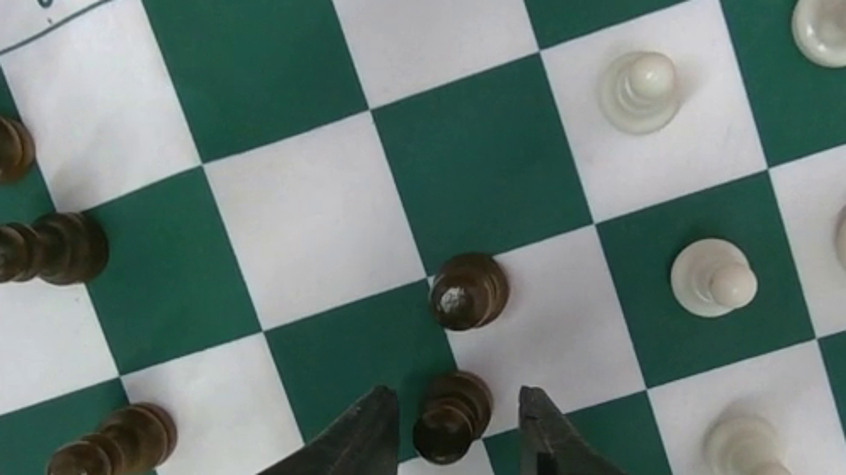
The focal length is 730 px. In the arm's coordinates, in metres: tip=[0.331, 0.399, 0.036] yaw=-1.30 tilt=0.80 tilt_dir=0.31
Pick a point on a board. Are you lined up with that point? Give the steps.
Board: at (294, 82)
Spot straight below the gripper: (456, 403)
Error right in the image ≈ -0.034 m
Error up in the image ≈ 0.067 m
Image right, in the arm's axes = (cos(yaw), sin(yaw)) = (cos(-1.30), sin(-1.30)) = (0.267, -0.964)
Image up, in the arm's axes = (-sin(yaw), cos(yaw)) = (0.964, 0.267)
Move = error right · image right + error up · image up = -0.034 · (0.267, -0.964) + 0.067 · (0.964, 0.267) = (0.056, 0.051) m
Goal = tip + move = (0.331, 0.399) + (0.056, 0.051) = (0.387, 0.450) m
Distance to move = √(0.056² + 0.051²) = 0.076 m
Lined up (within 0.02 m)? 0.076 ≥ 0.02, so no
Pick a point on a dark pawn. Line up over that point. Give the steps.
Dark pawn: at (55, 248)
Spot straight below the gripper: (456, 403)
Error right in the image ≈ -0.080 m
Error up in the image ≈ 0.032 m
Image right, in the arm's axes = (cos(yaw), sin(yaw)) = (cos(-1.30), sin(-1.30)) = (0.267, -0.964)
Image up, in the arm's axes = (-sin(yaw), cos(yaw)) = (0.964, 0.267)
Move = error right · image right + error up · image up = -0.080 · (0.267, -0.964) + 0.032 · (0.964, 0.267) = (0.009, 0.086) m
Goal = tip + move = (0.331, 0.399) + (0.009, 0.086) = (0.340, 0.485) m
Distance to move = √(0.009² + 0.086²) = 0.086 m
Already lined up (within 0.02 m)? 0.086 ≥ 0.02, so no
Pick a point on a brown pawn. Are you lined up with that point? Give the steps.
Brown pawn: at (129, 447)
Spot straight below the gripper: (456, 403)
Error right in the image ≈ -0.068 m
Error up in the image ≈ -0.009 m
Image right, in the arm's axes = (cos(yaw), sin(yaw)) = (cos(-1.30), sin(-1.30)) = (0.267, -0.964)
Image up, in the arm's axes = (-sin(yaw), cos(yaw)) = (0.964, 0.267)
Move = error right · image right + error up · image up = -0.068 · (0.267, -0.964) + (-0.009) · (0.964, 0.267) = (-0.027, 0.063) m
Goal = tip + move = (0.331, 0.399) + (-0.027, 0.063) = (0.304, 0.462) m
Distance to move = √((-0.027)² + 0.063²) = 0.069 m
Lined up (within 0.02 m)? 0.069 ≥ 0.02, so no
